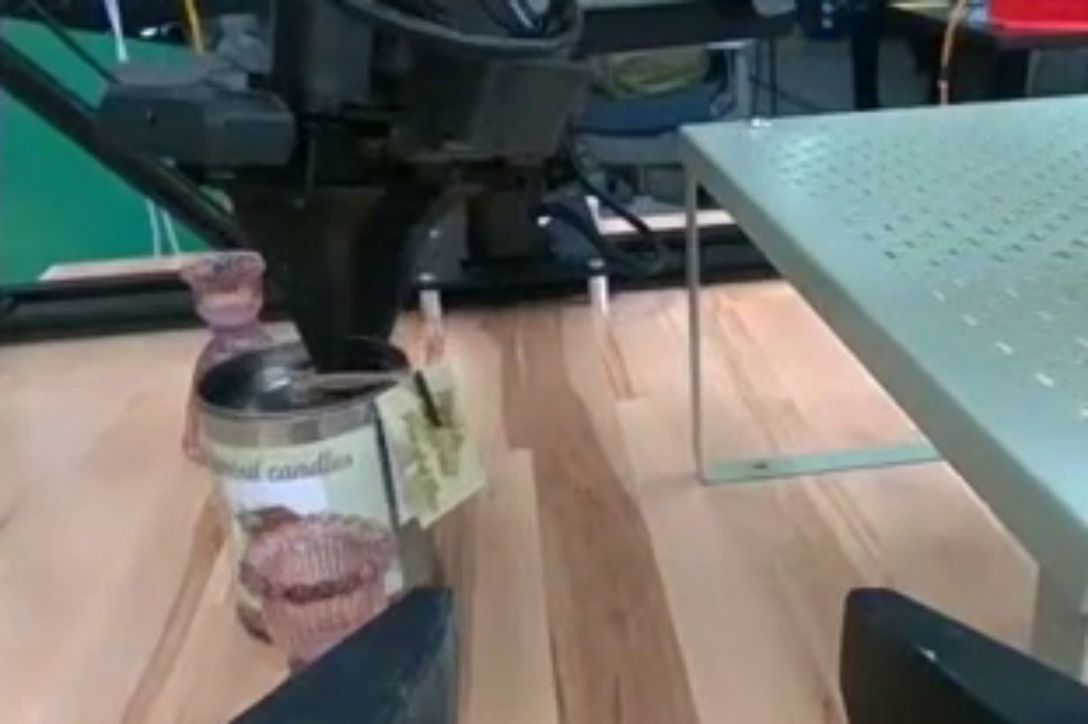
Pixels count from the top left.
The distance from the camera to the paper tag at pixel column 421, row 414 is 0.396 m.
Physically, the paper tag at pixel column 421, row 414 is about 0.050 m in length.
